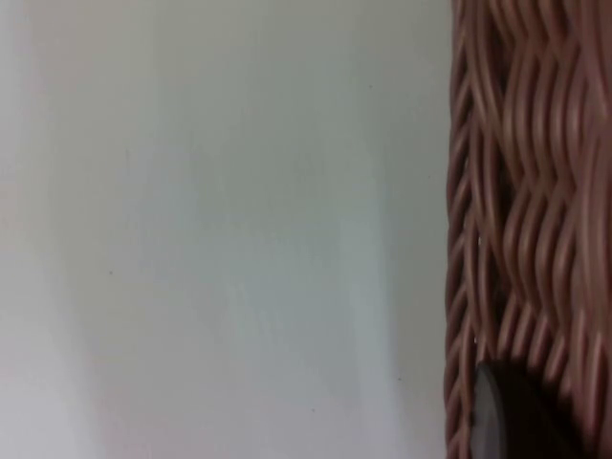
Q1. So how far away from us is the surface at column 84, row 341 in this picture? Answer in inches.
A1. 7.8in

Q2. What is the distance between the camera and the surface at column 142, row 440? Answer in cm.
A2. 20.9cm

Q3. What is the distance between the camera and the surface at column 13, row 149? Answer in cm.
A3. 18.4cm

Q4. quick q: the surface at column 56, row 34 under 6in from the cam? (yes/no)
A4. no

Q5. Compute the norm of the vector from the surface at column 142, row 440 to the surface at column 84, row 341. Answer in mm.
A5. 42mm

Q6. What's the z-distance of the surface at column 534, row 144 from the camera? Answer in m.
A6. 0.128m

